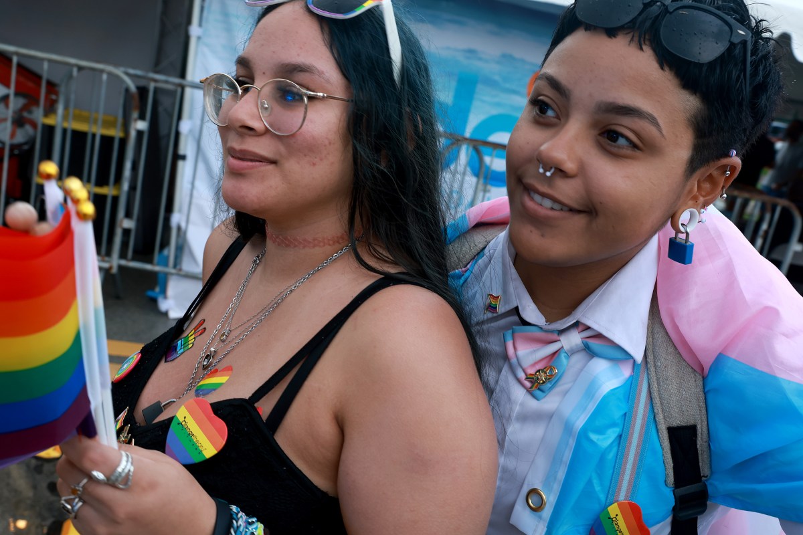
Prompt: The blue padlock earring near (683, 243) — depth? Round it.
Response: 0.92 m

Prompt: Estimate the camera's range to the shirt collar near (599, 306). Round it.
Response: 0.93 m

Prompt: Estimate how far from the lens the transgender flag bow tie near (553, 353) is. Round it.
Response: 0.93 m

